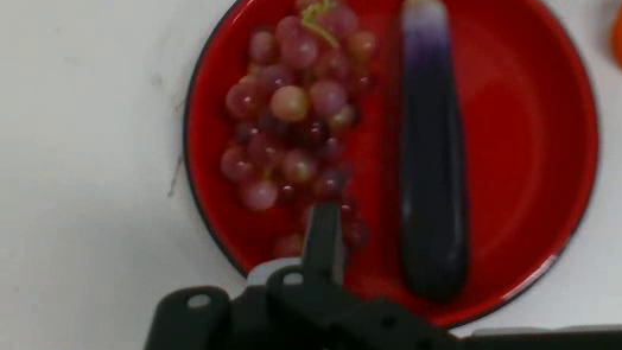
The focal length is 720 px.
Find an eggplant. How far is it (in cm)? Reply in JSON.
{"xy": [433, 161], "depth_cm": 39.9}
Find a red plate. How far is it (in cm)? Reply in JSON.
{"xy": [524, 86], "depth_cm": 45.5}
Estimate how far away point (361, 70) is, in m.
0.437
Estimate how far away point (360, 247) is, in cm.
42.2
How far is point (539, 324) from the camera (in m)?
0.418
